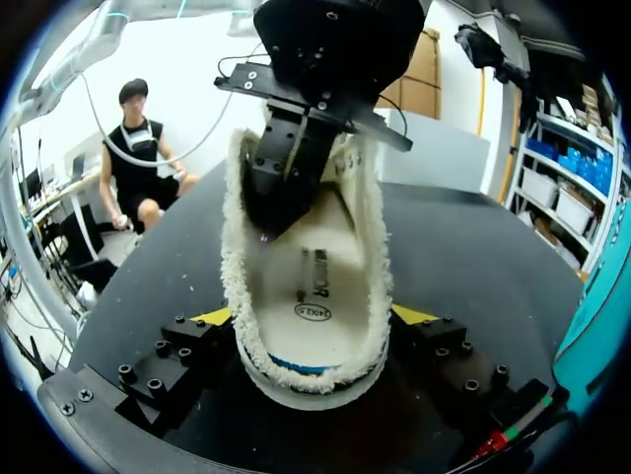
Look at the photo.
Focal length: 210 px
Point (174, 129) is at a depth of 124 centimeters.
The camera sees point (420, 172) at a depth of 37 centimeters.
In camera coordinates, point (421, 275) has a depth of 16 centimeters.
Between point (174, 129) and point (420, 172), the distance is 176 centimeters.
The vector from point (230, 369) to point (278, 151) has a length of 13 centimeters.
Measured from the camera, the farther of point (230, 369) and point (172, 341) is point (230, 369).
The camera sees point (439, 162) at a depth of 36 centimeters.
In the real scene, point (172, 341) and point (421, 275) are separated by 18 centimeters, point to point.
